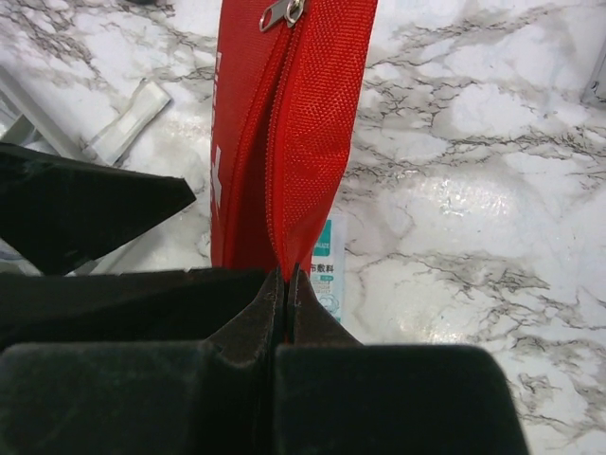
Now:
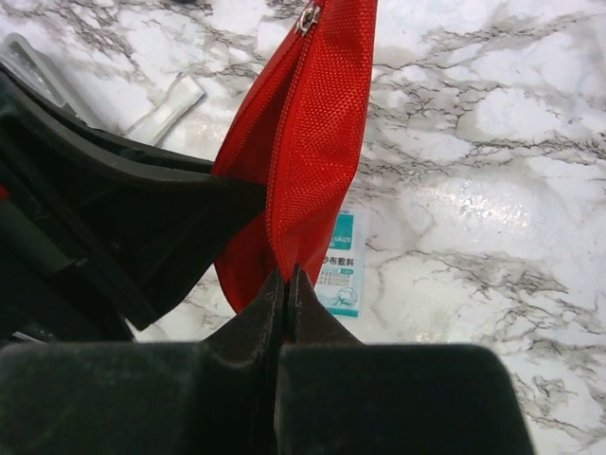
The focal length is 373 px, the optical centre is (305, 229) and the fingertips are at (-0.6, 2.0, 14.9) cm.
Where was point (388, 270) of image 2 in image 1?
[369, 274]
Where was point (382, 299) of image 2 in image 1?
[364, 303]
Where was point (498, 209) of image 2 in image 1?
[477, 208]
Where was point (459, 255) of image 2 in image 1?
[440, 256]
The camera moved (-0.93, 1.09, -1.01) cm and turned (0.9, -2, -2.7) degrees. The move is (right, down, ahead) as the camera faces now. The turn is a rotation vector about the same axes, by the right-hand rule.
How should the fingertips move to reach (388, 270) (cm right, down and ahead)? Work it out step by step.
Same point in image 1: (369, 274)
Lens distortion: small
Corrected for the turn = (369, 274) rotated by (-0.9, 2, 2.7) degrees = (380, 284)
Disparity in y = 284 − 270 = 14 px
Pixels from centre = 284 − 229 = 55 px
Depth = (focal length × move down − pixels from centre × move ahead) / disparity = (373 × 1.09 − 55 × (-1.01)) / 14 = (406.57 − (-55.55)) / 14 = 462.12 / 14 = 33.0 cm
Right of the camera = (x − centre x) × depth / focal length = (388 − 305) × 33.0 / 373 = 7.3 cm
Down from the camera = (y − centre y) × depth / focal length = (270 − 229) × 33.0 / 373 = 3.6 cm
From the fingertips = (right, down, depth) − fingertips = (7.3, 3.6, 33.0) − (-0.6, 2.0, 14.9) = (7.9, 1.6, 18.1) cm
Is that point where the fingertips would close? no
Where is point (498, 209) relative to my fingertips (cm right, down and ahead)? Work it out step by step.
Same point in image 1: (477, 208)
Lens distortion: small
Corrected for the turn = (477, 208) rotated by (-0.9, 2, 2.7) degrees = (494, 222)
Disparity in y = 222 − 209 = 13 px
Pixels from centre = 222 − 229 = -7 px
Depth = (focal length × move down − pixels from centre × move ahead) / disparity = (373 × 1.09 − (-7) × (-1.01)) / 13 = (406.57 − 7.07) / 13 = 399.5 / 13 = 30.7 cm
Right of the camera ≈ 16.0 cm
Down from the camera ≈ -1.6 cm
From the fingertips = (right, down, depth) − fingertips = (16.0, -1.6, 30.7) − (-0.6, 2.0, 14.9) = (16.6, -3.6, 15.8) cm
Is that point where the fingertips would close? no
